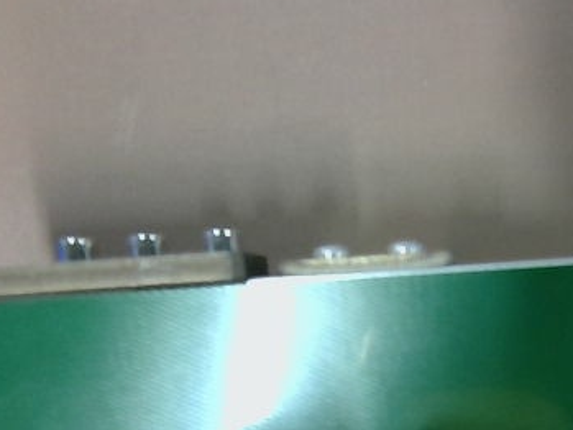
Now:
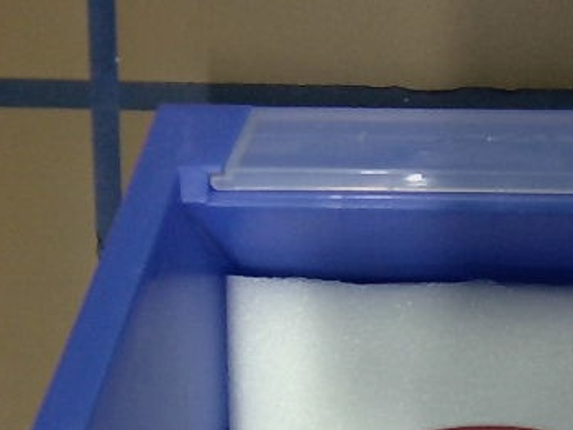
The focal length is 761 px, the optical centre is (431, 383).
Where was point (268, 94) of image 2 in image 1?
out of view
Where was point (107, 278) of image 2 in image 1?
out of view
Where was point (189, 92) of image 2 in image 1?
out of view
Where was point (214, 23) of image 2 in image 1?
out of view
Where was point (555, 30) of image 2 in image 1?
out of view
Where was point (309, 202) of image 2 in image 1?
out of view
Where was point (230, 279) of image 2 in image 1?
out of view
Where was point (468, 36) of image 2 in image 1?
out of view
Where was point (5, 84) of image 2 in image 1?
out of view
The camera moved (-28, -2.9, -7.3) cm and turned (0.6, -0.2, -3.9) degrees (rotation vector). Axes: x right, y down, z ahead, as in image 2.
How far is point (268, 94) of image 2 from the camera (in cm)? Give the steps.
Same point in image 1: out of view, so can't triangulate
Depth ≈ 27.1 cm
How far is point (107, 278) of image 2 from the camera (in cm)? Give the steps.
Same point in image 1: out of view, so can't triangulate
Depth ≈ 18.6 cm
